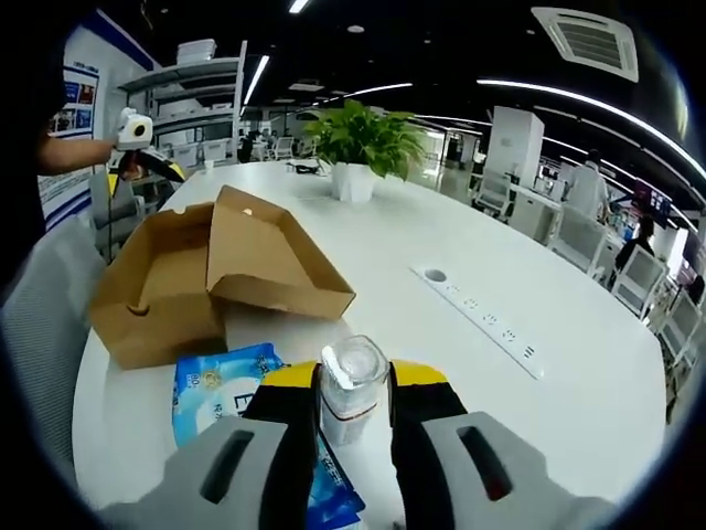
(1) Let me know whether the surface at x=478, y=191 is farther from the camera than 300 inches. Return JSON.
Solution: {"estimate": false}
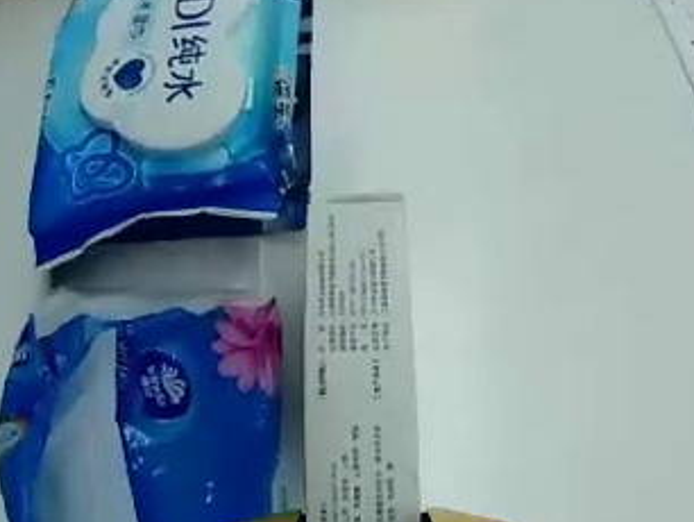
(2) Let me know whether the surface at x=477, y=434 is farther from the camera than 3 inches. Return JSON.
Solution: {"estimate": true}
